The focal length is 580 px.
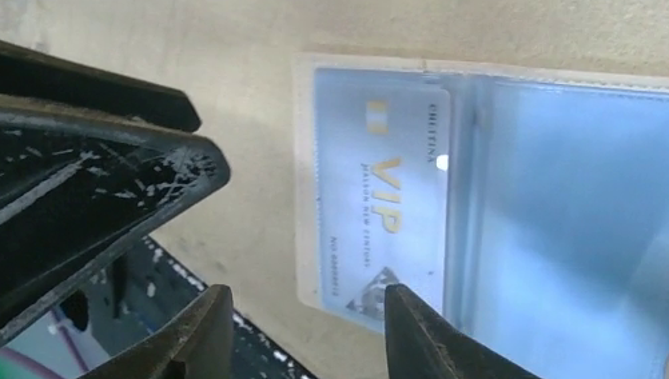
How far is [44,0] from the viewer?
1.226 feet

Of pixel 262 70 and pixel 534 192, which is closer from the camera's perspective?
pixel 534 192

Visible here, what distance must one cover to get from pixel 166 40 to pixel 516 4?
0.598ft

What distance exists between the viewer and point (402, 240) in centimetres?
20.2

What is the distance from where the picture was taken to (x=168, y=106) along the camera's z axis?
185 mm

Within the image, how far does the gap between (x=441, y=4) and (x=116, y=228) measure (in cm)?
11.5

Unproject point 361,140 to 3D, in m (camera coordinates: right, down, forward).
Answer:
(0.009, -0.017, 0.209)

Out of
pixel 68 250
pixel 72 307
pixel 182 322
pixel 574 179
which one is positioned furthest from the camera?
pixel 72 307

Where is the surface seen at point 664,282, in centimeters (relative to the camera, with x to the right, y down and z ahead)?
(8.6, 2.4, 15.2)

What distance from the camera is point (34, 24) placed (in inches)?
15.50

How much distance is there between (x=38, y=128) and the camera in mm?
125

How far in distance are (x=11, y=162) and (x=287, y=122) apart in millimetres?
127

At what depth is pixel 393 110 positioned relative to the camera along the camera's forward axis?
19.5 centimetres

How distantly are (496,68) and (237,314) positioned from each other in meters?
0.19

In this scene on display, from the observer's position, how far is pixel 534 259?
0.572 feet

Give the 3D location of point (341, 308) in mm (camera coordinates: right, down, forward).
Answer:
(2, 48, 230)

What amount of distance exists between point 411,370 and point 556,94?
0.09 m

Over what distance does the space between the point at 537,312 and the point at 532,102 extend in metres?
0.06

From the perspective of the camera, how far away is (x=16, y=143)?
4.90 inches

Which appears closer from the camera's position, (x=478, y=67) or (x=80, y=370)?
(x=478, y=67)

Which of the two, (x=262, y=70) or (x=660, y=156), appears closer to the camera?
(x=660, y=156)

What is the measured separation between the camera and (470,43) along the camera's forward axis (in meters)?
0.18

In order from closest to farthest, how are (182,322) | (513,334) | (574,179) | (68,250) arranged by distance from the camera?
(182,322) < (68,250) < (574,179) < (513,334)
